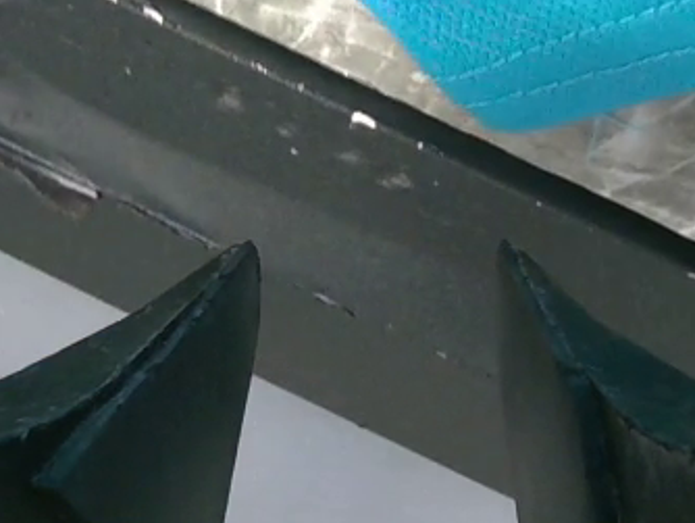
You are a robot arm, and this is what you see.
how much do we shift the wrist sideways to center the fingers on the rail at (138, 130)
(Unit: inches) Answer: It's 2.4 inches to the left.
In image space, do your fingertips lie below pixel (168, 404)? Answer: No.
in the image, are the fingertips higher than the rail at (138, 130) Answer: No.
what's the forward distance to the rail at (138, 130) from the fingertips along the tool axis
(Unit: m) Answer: The rail at (138, 130) is 0.056 meters ahead.
